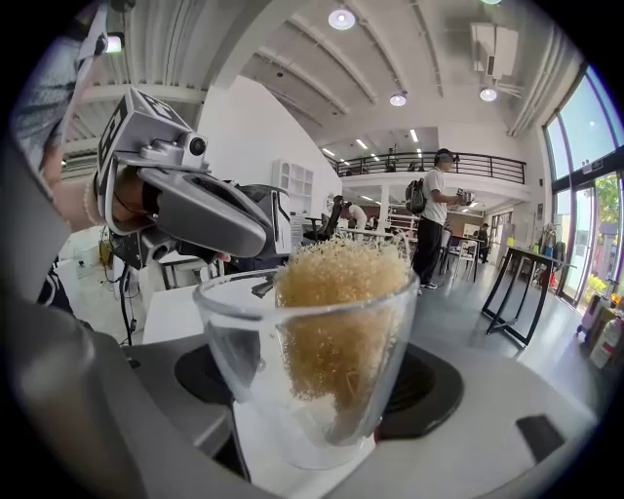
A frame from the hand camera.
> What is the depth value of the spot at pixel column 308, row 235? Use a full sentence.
The camera sees the spot at pixel column 308, row 235 at a depth of 2.55m.
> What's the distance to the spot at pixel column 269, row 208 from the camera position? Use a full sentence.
The distance from the camera to the spot at pixel column 269, row 208 is 1.48m.
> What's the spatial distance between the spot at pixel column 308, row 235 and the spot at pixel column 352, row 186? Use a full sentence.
The distance separating the spot at pixel column 308, row 235 and the spot at pixel column 352, row 186 is roughly 4.63m.
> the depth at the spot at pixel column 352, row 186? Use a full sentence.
Seen from the camera, the spot at pixel column 352, row 186 lies at a depth of 5.96m.
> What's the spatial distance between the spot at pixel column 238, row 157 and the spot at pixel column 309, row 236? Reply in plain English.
Straight-line distance, the spot at pixel column 238, row 157 to the spot at pixel column 309, row 236: 1.85m.
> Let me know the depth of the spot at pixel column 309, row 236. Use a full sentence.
The distance from the camera to the spot at pixel column 309, row 236 is 2.54m.
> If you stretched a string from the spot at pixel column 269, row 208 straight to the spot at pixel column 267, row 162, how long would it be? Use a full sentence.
Taking depth into account, the spot at pixel column 269, row 208 and the spot at pixel column 267, row 162 are 1.73m apart.
